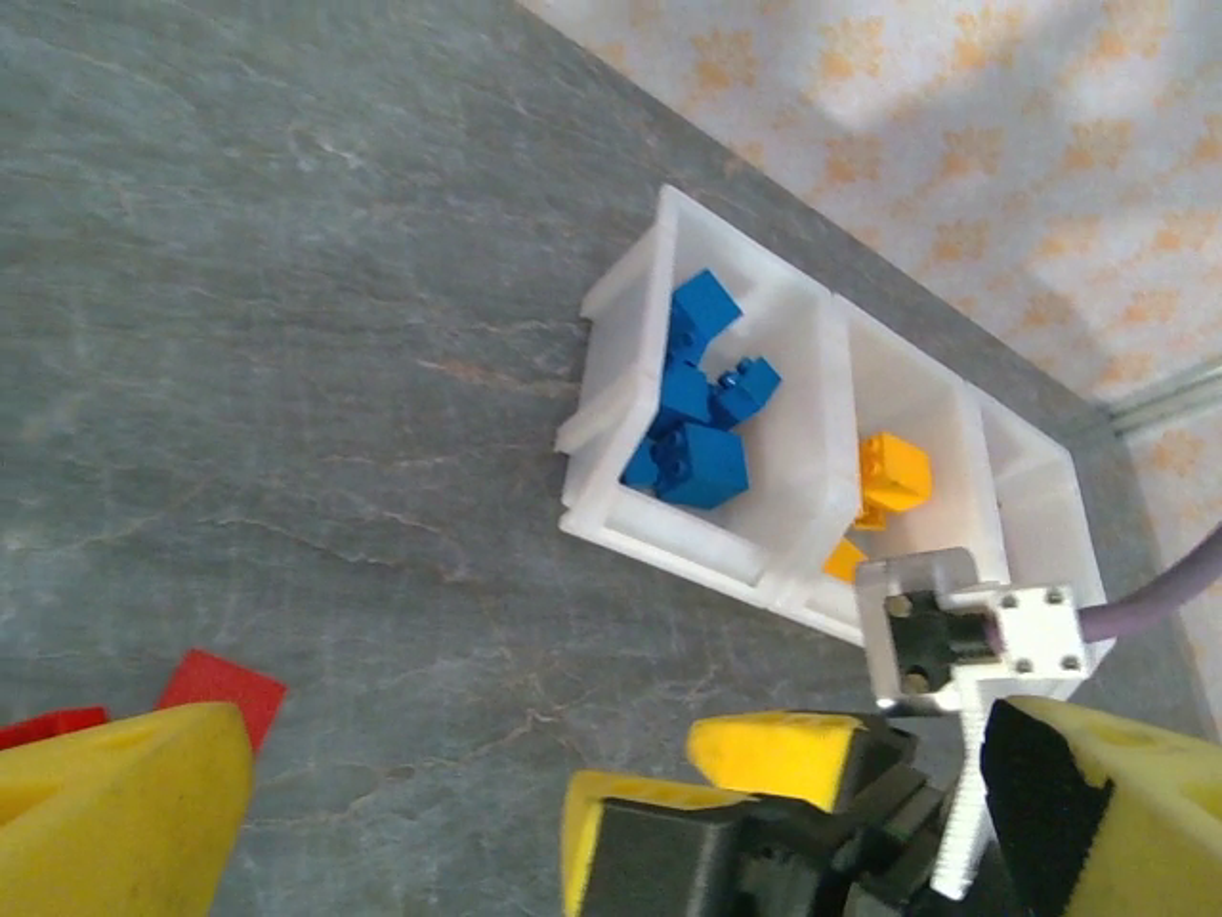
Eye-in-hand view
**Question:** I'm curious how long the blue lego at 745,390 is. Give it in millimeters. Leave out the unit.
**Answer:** 42

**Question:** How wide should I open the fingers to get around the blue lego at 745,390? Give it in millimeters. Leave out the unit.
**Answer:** 26

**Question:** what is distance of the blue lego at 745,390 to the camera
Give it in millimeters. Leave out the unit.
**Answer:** 399

